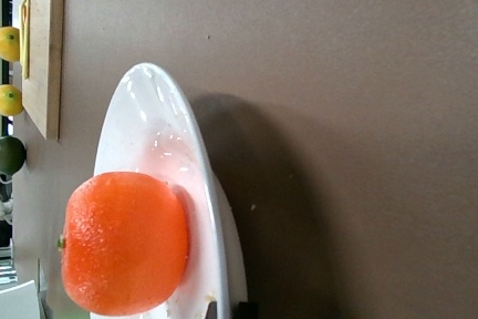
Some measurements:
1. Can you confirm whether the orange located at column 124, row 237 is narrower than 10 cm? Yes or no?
yes
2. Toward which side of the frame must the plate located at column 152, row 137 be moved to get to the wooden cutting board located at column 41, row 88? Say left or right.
left
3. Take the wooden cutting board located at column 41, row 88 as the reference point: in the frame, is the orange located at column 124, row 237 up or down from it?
down
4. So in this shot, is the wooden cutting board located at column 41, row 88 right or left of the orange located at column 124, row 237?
left
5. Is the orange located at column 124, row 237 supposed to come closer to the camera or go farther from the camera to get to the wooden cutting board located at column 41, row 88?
farther
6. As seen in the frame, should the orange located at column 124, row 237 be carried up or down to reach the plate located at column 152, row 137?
up
